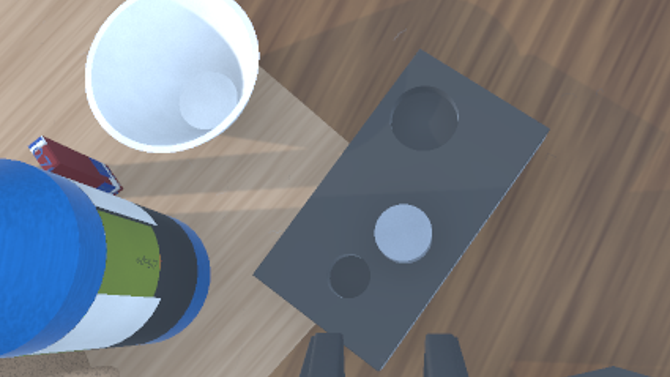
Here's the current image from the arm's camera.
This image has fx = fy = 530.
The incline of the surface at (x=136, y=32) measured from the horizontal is 62 deg.
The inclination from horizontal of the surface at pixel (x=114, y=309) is 90 deg.
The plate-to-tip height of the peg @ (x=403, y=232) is 0.011 metres.
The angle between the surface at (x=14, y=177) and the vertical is 36 deg.
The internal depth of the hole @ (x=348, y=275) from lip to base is 0.008 metres.
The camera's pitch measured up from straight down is 18 deg.
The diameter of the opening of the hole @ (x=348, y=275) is 0.021 metres.
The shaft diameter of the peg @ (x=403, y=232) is 0.025 metres.
